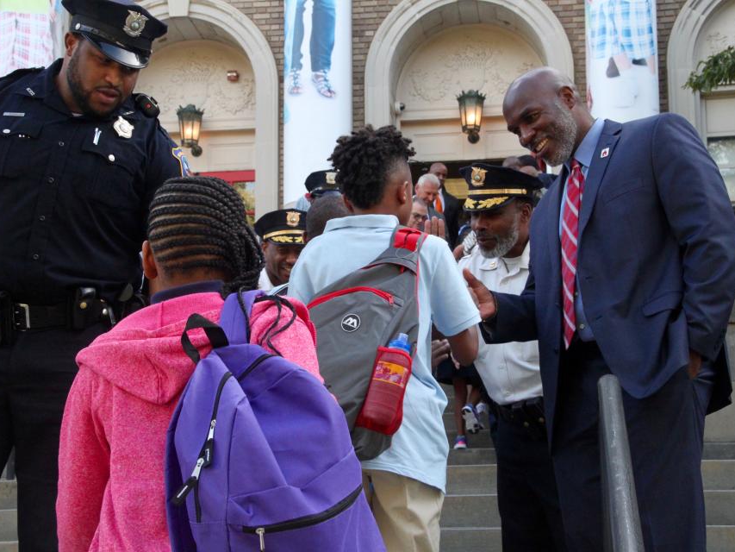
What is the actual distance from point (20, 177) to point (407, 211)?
137 centimetres

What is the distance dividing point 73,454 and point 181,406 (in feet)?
1.25

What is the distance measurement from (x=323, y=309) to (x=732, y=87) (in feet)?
40.6

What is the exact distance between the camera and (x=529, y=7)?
14.2m

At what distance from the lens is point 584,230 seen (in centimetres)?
338

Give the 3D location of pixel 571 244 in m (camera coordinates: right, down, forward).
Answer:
(0.75, -0.12, 3.50)

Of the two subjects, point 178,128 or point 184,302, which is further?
point 178,128

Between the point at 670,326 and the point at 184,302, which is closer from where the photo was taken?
the point at 184,302

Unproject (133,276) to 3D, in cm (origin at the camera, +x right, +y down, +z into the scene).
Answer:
(-85, 0, 344)

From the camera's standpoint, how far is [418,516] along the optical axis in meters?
3.03

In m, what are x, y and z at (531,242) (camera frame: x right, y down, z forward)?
(0.66, -0.13, 3.85)

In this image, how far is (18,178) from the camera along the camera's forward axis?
3264mm

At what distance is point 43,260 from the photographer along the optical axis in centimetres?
321

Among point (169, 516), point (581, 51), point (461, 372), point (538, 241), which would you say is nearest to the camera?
point (169, 516)

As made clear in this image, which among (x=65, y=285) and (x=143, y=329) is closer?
(x=143, y=329)

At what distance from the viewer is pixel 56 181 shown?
3281 mm

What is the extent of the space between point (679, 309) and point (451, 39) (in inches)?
503

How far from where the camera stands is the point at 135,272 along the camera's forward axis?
3452mm

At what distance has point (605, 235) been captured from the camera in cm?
330

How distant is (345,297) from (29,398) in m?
1.08

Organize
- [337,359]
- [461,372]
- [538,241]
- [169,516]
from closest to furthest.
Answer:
[169,516] → [337,359] → [538,241] → [461,372]

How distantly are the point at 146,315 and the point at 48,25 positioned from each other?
12720 mm

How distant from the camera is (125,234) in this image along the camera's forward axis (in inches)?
135
